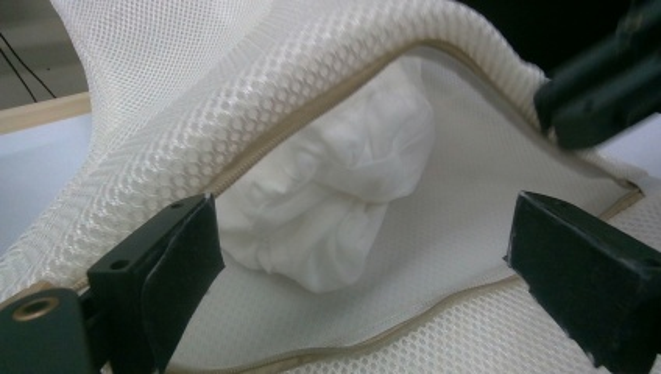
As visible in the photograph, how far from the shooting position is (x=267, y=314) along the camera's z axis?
0.518 ft

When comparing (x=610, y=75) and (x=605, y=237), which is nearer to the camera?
(x=605, y=237)

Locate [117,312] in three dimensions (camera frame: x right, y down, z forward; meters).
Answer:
(-0.039, 0.023, 0.062)

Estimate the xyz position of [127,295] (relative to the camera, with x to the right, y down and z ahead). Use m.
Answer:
(-0.037, 0.020, 0.062)

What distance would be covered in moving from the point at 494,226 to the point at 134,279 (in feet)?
0.631

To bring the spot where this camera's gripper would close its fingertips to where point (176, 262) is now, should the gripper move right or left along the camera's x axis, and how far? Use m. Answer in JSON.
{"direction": "left", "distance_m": 0.044}

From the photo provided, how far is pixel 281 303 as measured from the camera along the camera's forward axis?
0.534ft

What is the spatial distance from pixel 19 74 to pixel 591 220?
4.910 feet

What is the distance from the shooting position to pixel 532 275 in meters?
0.081

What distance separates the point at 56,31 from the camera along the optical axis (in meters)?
1.099

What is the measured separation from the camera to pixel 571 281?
0.068 meters

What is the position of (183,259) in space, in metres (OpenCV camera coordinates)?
(-0.034, 0.017, 0.078)

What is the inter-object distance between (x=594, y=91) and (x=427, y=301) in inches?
4.54

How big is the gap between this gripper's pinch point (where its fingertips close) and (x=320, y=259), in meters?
0.064

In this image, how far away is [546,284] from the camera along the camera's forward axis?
0.076 metres

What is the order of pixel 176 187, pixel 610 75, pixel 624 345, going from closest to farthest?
pixel 624 345, pixel 176 187, pixel 610 75

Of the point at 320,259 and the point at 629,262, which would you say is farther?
the point at 320,259

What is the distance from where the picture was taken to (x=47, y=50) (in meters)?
1.104

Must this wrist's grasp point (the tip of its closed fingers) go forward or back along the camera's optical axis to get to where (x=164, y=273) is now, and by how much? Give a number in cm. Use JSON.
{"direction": "back", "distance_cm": 4.3}

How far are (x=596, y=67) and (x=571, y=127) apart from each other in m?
0.036

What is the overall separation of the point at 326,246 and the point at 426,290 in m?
0.055

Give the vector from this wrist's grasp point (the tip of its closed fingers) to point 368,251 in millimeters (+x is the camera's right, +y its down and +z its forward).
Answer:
(10, 26, 65)

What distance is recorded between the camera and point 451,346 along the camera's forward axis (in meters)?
0.148

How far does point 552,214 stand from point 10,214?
285 millimetres

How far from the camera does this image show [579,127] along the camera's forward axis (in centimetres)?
13.2

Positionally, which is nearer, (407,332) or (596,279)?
(596,279)

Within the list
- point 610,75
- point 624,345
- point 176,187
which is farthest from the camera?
point 610,75
